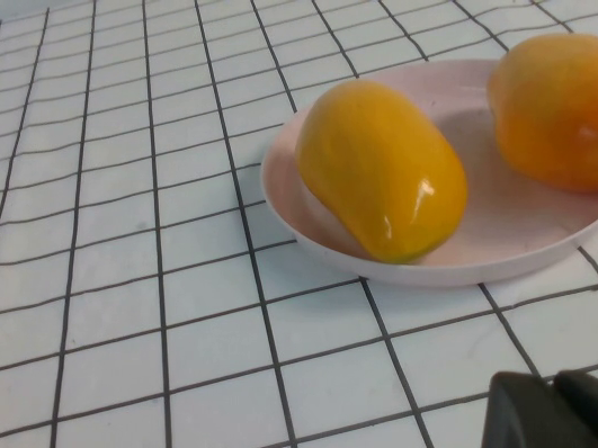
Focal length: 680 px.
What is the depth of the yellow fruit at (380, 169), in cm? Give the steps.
Actual span ≈ 6.2 cm
Edge pixels: (333, 214), (432, 122)
Apparent span = √((432 - 333)² + (214 - 122)²) = 135 px
Depth = focal length · actual span / apparent span = 680 · 6.2 / 135 = 31.2 cm
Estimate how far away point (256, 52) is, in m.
0.516
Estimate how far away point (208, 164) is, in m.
0.413
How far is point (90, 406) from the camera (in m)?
0.288
